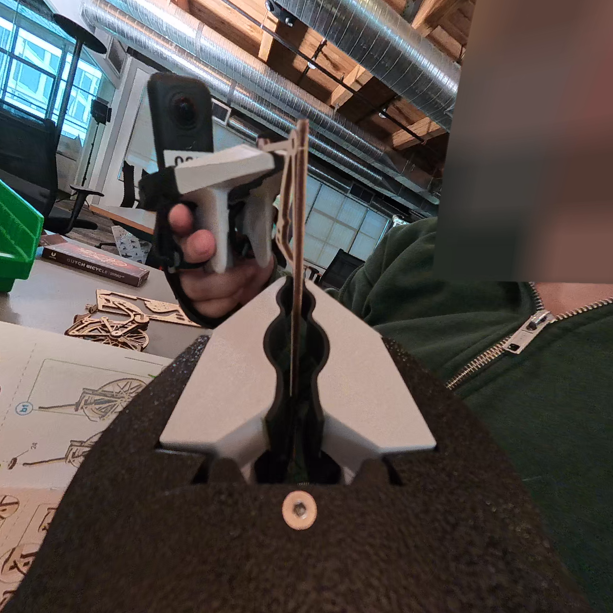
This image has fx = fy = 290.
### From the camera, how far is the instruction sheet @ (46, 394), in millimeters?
165mm or so.

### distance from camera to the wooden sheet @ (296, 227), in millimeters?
Approximately 105mm.

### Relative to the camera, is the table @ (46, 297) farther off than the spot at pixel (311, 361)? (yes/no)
yes

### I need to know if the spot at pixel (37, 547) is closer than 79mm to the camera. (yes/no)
no

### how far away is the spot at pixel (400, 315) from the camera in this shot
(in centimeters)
27.6cm, roughly.

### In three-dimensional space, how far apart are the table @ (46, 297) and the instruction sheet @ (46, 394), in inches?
Close to 11.2in.

